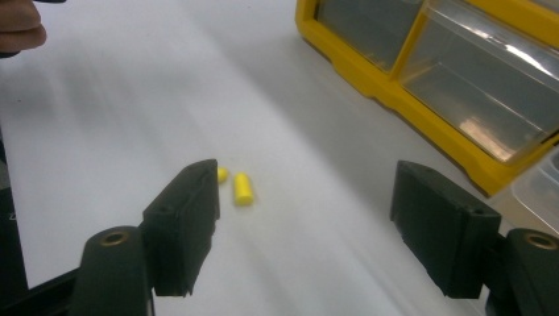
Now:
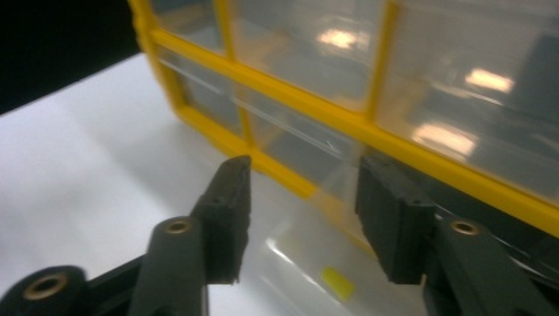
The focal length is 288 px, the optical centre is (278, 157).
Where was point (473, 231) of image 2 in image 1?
on the gripper
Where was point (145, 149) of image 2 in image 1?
[259, 54]
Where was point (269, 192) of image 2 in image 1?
[398, 134]
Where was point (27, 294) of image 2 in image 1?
on the gripper
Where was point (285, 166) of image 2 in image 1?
[430, 109]
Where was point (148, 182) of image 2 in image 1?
[264, 87]
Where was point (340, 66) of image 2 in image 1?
out of view
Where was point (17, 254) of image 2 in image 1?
[128, 119]
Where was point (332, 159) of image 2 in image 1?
[522, 110]
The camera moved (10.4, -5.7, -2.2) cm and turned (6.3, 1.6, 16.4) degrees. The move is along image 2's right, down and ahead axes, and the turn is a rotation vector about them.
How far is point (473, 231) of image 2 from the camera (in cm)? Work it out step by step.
Same point in image 1: it moves with the camera, so can't triangulate
Estimated depth ≈ 6.6 cm
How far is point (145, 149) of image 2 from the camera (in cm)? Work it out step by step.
Same point in image 1: (259, 54)
Lens distortion: small
With the camera's turn undone = (259, 54) rotated by (-6.3, -1.6, -16.4) degrees = (229, 98)
Disparity in x = 229 - 145 = 84 px
Pixels from centre = 229 - 278 = -49 px
Depth = (focal length × move right - pixels from centre × move ahead) / disparity = (288 × 10.4 - (-49) × (-2.2)) / 84 = (2995.2 - 107.8) / 84 = 2887.4 / 84 = 34.4 cm
